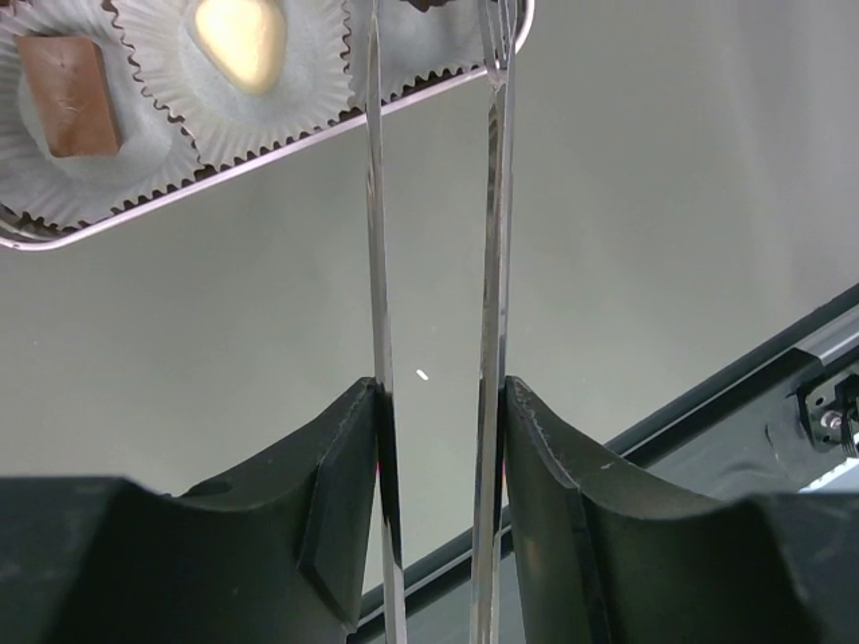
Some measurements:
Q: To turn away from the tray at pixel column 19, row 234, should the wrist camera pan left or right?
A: Right
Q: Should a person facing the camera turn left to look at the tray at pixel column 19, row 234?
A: No
